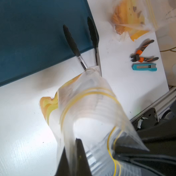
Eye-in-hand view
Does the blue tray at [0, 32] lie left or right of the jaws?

left

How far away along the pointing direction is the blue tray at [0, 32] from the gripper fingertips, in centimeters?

~23.7 cm

